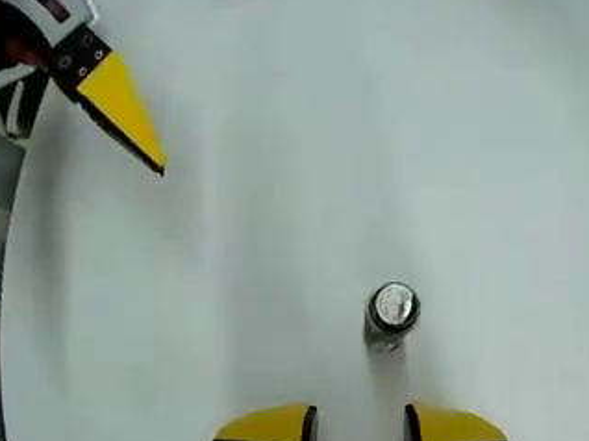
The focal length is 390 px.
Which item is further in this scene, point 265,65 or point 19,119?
point 19,119

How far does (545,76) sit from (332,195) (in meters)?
0.154

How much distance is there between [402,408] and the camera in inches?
5.38

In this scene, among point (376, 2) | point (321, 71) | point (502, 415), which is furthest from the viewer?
point (376, 2)

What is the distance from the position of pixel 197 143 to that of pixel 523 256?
171mm

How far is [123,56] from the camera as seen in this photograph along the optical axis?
0.250 metres

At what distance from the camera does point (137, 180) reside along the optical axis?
0.200 metres

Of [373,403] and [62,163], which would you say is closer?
[373,403]

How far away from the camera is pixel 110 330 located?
168 millimetres

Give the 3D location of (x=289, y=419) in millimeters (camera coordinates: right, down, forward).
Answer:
(-3, 53, 95)

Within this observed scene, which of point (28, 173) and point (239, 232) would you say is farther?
point (28, 173)

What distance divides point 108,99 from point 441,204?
149mm

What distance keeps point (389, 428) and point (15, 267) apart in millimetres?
221

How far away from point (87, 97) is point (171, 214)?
7.3 cm

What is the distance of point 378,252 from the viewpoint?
0.164 metres

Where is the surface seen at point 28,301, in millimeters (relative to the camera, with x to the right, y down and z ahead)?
(-153, 43, 182)

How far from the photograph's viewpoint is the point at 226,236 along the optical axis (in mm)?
178

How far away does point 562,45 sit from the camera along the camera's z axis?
0.202m

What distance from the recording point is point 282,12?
0.791 ft

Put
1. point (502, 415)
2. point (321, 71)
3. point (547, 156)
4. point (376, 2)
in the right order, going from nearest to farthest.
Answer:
point (502, 415), point (547, 156), point (321, 71), point (376, 2)

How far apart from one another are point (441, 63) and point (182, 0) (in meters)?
0.205

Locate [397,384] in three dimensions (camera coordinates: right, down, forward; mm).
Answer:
(39, 65, 141)

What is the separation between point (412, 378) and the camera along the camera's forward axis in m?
0.141
